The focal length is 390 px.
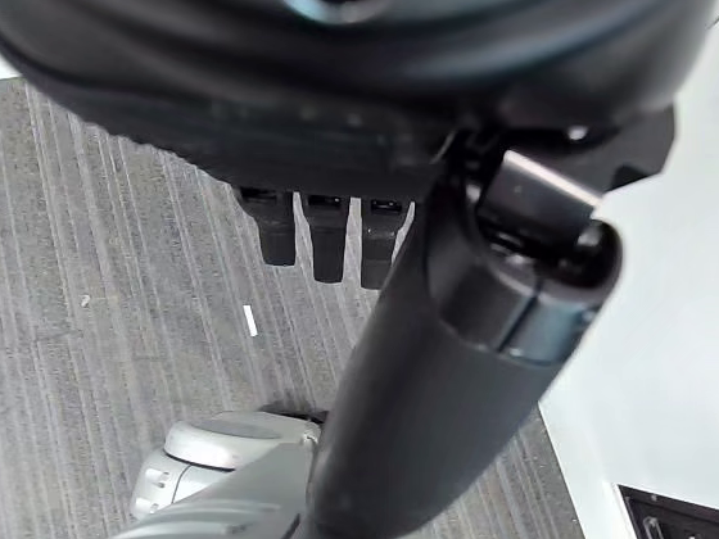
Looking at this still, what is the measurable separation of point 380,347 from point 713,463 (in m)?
0.47

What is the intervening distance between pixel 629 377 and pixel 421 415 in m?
0.49

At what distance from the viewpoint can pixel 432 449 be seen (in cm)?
6.6

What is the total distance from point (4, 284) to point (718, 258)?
0.88 meters

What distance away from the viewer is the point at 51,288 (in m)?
0.62

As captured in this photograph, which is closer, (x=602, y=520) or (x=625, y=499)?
(x=625, y=499)

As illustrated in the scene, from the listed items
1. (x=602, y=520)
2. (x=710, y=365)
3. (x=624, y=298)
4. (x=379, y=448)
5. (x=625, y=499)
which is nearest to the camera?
(x=379, y=448)

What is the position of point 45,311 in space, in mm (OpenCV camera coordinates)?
(-460, 63, 616)

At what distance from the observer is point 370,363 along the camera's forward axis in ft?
0.23

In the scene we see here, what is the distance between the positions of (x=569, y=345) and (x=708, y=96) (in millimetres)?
369

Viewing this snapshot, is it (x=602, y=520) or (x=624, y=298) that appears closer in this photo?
(x=624, y=298)

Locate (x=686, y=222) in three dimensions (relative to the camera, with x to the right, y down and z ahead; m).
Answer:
(0.292, -0.042, 0.328)

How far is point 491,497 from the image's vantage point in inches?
22.77

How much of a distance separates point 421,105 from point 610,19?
0.066 ft

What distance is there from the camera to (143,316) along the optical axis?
63.2 centimetres

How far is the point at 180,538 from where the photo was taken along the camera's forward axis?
0.324 feet

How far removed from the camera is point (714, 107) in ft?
0.94

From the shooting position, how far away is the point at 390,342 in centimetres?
6.4

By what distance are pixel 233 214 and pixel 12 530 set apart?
21.04 inches

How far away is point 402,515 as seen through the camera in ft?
0.25

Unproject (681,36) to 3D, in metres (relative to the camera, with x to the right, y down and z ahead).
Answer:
(0.035, -0.026, 0.041)

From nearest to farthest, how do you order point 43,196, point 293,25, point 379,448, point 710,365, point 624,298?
point 293,25 < point 379,448 < point 710,365 < point 624,298 < point 43,196

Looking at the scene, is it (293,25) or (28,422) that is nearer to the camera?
(293,25)
